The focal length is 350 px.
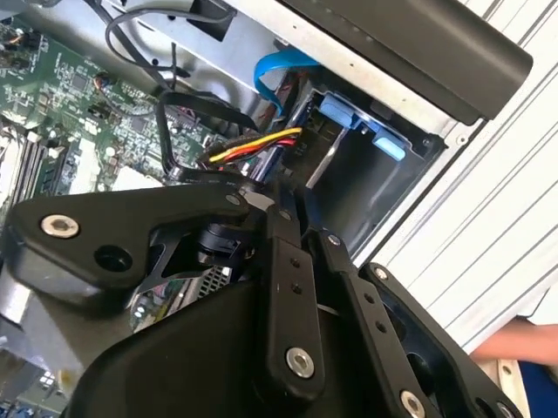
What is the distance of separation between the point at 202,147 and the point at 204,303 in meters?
0.258

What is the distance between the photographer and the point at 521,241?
368 mm

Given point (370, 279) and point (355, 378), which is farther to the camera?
point (370, 279)

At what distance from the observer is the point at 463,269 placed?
0.386 metres

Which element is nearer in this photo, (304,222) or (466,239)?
(304,222)

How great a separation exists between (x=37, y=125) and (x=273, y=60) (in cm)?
27.0

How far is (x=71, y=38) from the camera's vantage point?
292 millimetres

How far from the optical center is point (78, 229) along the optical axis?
0.069m

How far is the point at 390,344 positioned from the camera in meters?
0.078

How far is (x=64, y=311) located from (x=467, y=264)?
1.342ft

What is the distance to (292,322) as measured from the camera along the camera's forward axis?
0.072 meters

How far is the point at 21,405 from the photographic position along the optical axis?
327mm

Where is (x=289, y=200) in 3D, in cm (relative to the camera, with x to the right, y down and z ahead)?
(0.4, -0.3, 13.7)

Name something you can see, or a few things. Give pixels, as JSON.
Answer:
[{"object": "flat blue wire", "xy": [272, 64]}]

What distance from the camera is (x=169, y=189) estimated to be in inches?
3.85

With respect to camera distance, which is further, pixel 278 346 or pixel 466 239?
pixel 466 239

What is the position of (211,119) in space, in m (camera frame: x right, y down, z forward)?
(-0.060, -0.080, 0.310)

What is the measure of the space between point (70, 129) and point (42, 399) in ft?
0.867
